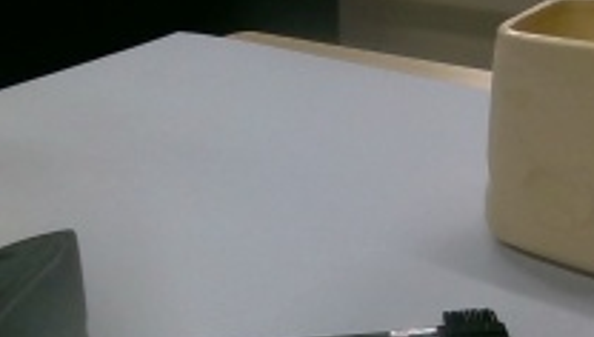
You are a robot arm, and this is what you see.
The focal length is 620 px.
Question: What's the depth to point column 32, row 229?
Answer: The camera sees point column 32, row 229 at a depth of 37.5 cm.

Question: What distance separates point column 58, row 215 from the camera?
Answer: In camera coordinates, point column 58, row 215 has a depth of 38.6 cm.

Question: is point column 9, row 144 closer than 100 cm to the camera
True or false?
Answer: True

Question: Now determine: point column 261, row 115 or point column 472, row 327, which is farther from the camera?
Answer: Comparing point column 261, row 115 with point column 472, row 327, the object at greater depth is point column 261, row 115.

